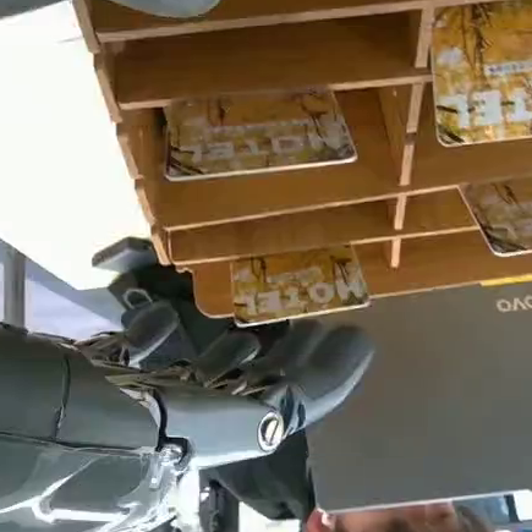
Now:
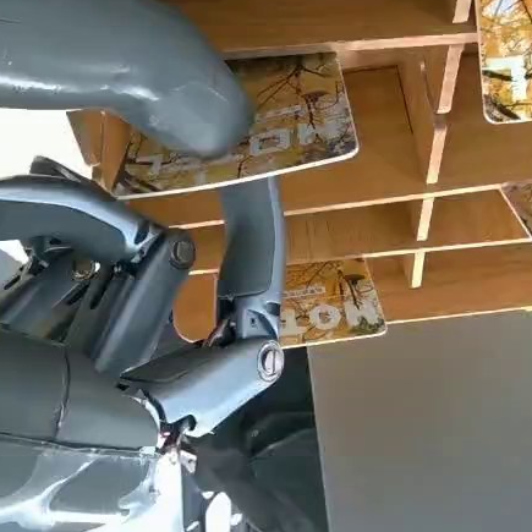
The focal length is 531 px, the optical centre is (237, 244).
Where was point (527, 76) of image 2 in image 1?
[469, 110]
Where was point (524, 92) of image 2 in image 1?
[467, 122]
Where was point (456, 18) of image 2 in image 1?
[417, 64]
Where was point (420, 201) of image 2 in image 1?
[395, 199]
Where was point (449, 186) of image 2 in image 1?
[418, 187]
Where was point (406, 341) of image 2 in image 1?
[379, 315]
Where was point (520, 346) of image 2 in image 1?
[480, 314]
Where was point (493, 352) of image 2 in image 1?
[454, 323]
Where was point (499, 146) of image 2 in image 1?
[453, 154]
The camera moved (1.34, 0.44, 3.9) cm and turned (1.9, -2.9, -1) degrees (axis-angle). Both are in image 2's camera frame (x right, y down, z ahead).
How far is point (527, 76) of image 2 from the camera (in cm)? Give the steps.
Same point in image 1: (469, 110)
Lens distortion: small
With the camera's turn undone = (469, 110) rotated by (-1.9, 2.9, 1) degrees = (502, 130)
Shift in y = 130 - 76 = 54 px
Pixels from centre = 130 - 244 = -114 px
Depth = (focal length · move down - pixels from centre · move ahead) / shift = (531 · 0.44 - (-114) · 3.9) / 54 = (233.64 - (-444.6)) / 54 = 678.24 / 54 = 12.6 cm
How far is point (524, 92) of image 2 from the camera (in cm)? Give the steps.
Same point in image 1: (467, 122)
Lens distortion: small
With the camera's turn undone = (467, 122) rotated by (-1.9, 2.9, 1) degrees = (500, 142)
Shift in y = 142 - 92 = 50 px
Pixels from centre = 142 - 244 = -102 px
Depth = (focal length · move down - pixels from centre · move ahead) / shift = (531 · 0.44 - (-102) · 3.9) / 50 = (233.64 - (-397.8)) / 50 = 631.44 / 50 = 12.6 cm
